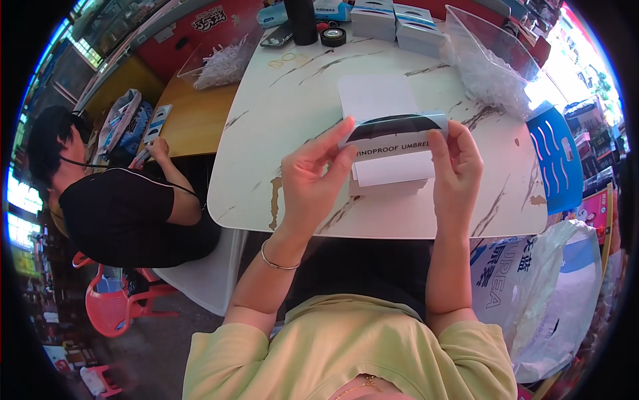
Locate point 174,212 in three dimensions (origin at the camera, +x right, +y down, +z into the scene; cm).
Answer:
(-38.6, 2.9, 43.4)

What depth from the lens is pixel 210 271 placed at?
0.65 meters

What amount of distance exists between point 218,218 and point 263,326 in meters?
0.21

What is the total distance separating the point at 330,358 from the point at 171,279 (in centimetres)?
85.4

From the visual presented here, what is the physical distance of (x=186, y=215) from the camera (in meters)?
0.49

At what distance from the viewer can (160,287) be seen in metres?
0.80

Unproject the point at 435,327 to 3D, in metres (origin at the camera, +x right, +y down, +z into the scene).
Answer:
(0.178, 0.198, 0.239)

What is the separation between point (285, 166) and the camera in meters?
0.20

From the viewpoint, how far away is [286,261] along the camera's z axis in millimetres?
250

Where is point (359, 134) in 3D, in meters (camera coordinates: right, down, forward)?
(0.038, -0.068, 0.196)

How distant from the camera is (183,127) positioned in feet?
2.20

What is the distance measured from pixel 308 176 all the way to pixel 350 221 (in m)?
0.15

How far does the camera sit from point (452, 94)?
361 mm

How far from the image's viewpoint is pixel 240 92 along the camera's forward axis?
41.7cm

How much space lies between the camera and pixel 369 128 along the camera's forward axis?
0.630 feet
